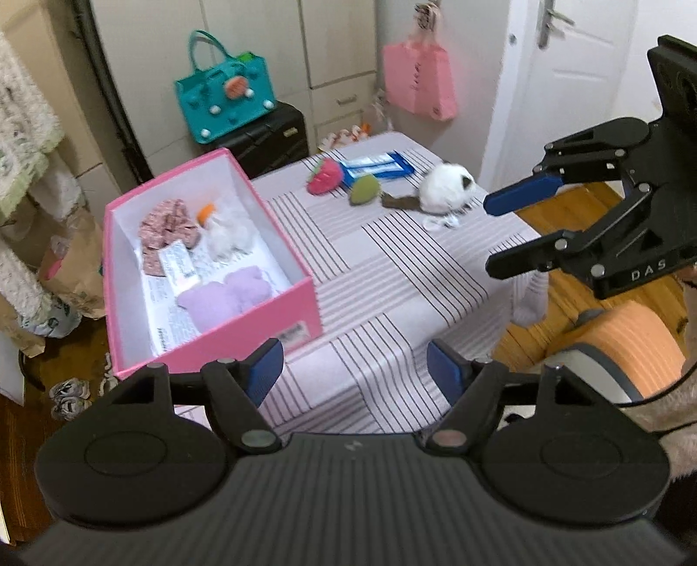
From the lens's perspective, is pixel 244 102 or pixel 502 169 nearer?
pixel 244 102

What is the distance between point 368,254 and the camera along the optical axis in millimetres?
439

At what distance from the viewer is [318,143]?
4.599 feet

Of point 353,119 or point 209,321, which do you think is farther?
point 353,119

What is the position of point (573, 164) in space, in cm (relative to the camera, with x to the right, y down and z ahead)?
(14.3, -6.7, 16.7)

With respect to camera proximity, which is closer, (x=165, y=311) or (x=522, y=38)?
(x=165, y=311)

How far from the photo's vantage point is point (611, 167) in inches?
5.90

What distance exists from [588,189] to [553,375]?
6.637 ft

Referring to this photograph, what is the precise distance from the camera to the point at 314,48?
3.455 feet

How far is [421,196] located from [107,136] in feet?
4.12

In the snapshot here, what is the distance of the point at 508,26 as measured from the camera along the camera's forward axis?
2.150 ft

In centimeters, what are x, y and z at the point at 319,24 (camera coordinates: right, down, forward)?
(-12.2, -93.6, 98.4)

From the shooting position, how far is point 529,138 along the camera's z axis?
3.470 ft

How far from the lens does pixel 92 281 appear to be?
2.788 feet

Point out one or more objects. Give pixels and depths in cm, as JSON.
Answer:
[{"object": "white plush", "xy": [447, 187], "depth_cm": 43.7}, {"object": "white fluffy toy", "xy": [227, 235], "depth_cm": 41.7}, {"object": "pink patterned scrunchie", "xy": [168, 227], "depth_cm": 42.0}, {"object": "green plush", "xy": [365, 190], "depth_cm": 48.5}, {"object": "strawberry plush", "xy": [325, 176], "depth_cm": 49.9}, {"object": "small packet", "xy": [179, 266], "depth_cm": 39.9}]

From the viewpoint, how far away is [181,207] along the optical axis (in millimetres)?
431

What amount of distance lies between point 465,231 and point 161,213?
1.459ft

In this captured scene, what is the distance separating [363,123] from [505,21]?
87.0 centimetres
